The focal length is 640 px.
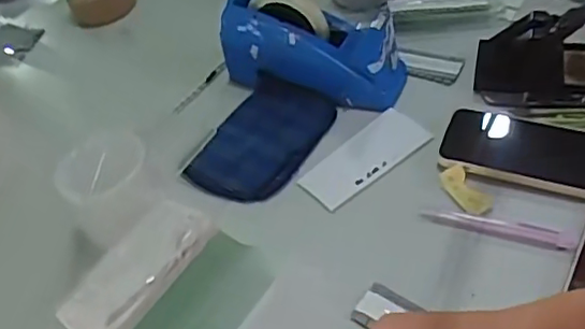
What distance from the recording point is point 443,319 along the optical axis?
0.415 meters

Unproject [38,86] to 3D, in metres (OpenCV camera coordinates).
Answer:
(-0.336, -0.103, 0.857)

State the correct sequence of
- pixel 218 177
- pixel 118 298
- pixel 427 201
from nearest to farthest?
pixel 118 298
pixel 427 201
pixel 218 177

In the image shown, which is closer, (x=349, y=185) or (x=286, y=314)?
(x=286, y=314)

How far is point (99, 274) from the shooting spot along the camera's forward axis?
567 mm

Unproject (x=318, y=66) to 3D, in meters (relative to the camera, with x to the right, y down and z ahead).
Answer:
(0.029, -0.111, 0.725)

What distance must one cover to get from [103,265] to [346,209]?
238 millimetres

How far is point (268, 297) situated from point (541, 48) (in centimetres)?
40.2

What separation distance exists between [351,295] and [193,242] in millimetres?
152

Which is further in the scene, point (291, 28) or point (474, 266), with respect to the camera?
point (291, 28)

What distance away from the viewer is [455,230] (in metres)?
0.616

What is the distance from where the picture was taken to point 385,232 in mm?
630

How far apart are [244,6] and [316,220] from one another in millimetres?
268

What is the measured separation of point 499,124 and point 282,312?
0.297 meters

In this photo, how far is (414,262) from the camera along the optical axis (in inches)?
23.79

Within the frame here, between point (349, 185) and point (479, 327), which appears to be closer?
point (479, 327)

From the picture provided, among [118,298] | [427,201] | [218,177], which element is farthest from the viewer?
[218,177]

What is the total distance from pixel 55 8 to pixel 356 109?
19.71 inches

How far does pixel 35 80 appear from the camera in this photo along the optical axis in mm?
851

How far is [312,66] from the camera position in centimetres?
72.7

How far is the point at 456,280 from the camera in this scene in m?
0.586

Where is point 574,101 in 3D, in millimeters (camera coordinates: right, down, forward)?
(312, -69, 704)

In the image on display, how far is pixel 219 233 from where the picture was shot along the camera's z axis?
0.596 meters
